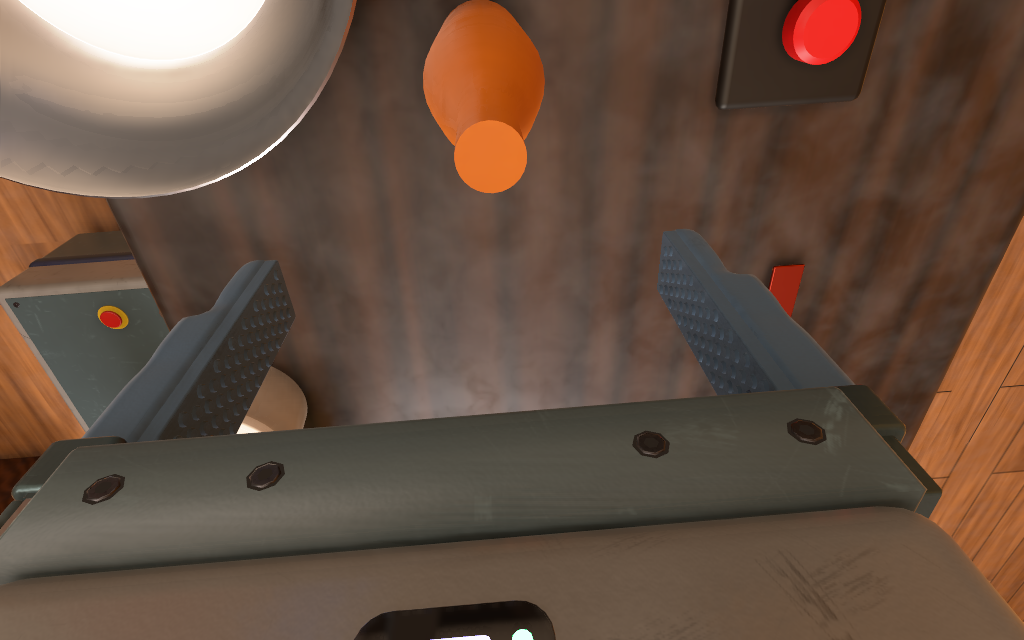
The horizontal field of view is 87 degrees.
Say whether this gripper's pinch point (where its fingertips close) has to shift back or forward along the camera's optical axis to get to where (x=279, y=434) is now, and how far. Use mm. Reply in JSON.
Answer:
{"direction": "back", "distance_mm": 86}

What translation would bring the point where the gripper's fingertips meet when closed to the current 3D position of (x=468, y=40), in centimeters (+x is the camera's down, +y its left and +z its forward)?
(-9.1, 0.5, 4.2)

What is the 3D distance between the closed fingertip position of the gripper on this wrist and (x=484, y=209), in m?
0.257

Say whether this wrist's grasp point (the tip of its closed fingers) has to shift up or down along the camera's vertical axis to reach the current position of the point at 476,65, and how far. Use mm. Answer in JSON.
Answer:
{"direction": "up", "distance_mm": 73}

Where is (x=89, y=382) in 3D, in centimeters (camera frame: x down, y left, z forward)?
(11.6, 78.6, 101.2)

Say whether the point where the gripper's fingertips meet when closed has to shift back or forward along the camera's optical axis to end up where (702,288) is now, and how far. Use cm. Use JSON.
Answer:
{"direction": "back", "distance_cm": 3.2}

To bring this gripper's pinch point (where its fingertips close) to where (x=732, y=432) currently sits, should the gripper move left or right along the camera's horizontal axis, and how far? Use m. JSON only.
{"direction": "right", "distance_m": 0.041}

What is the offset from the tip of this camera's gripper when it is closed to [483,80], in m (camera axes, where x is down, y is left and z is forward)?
(-0.064, -0.002, 0.014)

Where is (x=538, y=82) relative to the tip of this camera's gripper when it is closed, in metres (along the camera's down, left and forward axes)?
(-0.081, -0.022, 0.053)

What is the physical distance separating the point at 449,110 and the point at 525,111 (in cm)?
2.6

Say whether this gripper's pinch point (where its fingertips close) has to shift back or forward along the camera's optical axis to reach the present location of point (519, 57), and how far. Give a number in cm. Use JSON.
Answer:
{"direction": "forward", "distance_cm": 4.0}

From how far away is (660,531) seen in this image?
0.061 m

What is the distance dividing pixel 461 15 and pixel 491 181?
0.140 metres

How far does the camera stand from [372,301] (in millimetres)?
448

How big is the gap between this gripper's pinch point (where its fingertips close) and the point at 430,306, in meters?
0.296

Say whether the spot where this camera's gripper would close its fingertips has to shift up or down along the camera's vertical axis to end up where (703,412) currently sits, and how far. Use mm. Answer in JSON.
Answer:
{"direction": "down", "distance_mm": 27}

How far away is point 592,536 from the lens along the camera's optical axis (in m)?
0.061

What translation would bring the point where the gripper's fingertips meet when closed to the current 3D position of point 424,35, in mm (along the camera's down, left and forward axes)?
(-167, 44, 182)

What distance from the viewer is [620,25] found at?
348mm
